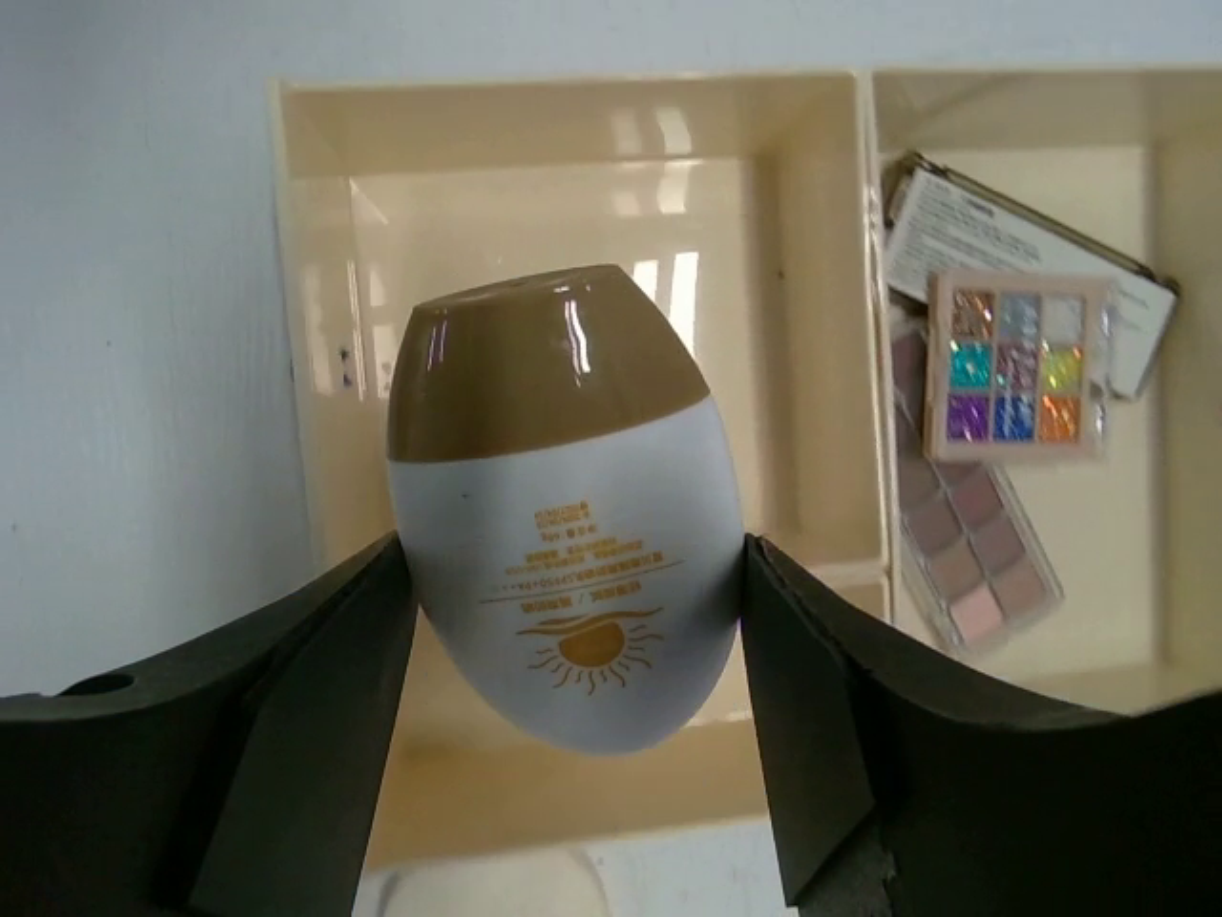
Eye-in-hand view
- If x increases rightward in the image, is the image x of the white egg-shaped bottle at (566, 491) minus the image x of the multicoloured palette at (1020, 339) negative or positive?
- negative
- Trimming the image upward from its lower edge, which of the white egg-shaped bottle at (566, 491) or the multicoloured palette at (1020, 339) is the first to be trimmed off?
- the white egg-shaped bottle
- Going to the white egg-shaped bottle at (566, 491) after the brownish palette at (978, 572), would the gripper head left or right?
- left
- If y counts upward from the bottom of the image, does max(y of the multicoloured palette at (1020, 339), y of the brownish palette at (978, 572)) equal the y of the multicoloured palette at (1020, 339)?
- yes
